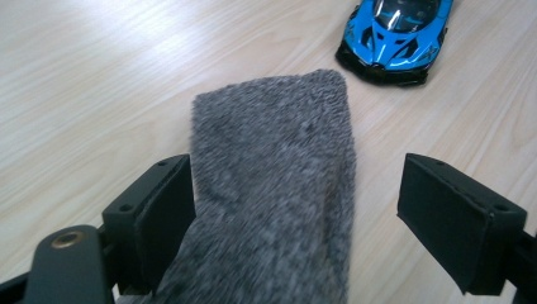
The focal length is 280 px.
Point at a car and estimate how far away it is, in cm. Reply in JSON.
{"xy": [397, 34], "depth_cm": 18.8}
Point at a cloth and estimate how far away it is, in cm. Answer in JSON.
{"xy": [272, 190], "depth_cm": 13.5}
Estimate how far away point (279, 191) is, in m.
0.133
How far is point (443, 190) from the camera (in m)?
0.074
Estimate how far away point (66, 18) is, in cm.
24.7
